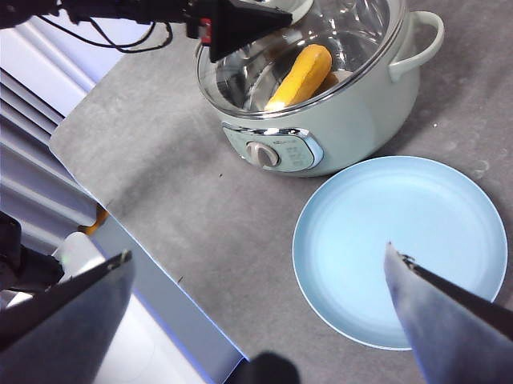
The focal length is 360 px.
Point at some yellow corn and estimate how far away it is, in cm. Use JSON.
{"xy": [300, 77], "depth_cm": 43.9}
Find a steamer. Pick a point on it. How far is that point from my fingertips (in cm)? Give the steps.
Where the fingertips would meet: at (262, 260), depth ≈ 13.4 cm
Steamer: at (344, 128), depth ≈ 36.7 cm
Ahead = object depth - fingertip depth = 36.7 - 13.4 = 23.3 cm
Right of the fingertips ≈ 8.3 cm
Down from the fingertips ≈ -9.0 cm
Total distance = √(ahead² + right² + down²) = √(23.3² + 8.3² + (-9.0)²) = 26.3 cm
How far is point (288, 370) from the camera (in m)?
0.364
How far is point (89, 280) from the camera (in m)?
0.102
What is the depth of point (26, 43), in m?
1.234
